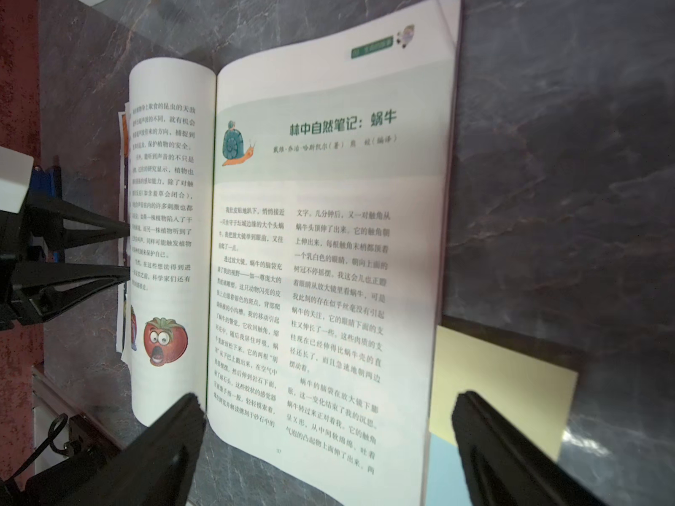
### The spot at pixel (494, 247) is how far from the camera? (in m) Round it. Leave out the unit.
0.14

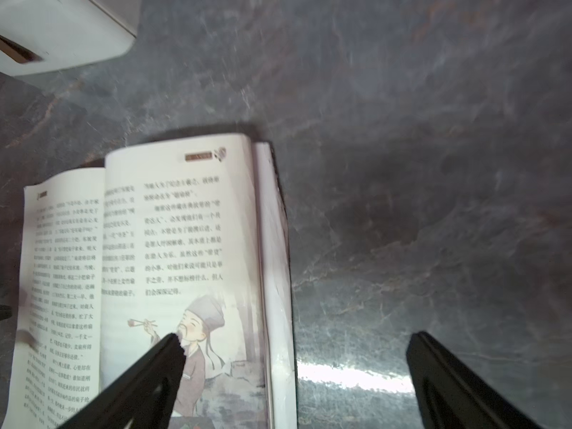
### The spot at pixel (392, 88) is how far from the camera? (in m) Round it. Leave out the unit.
0.17

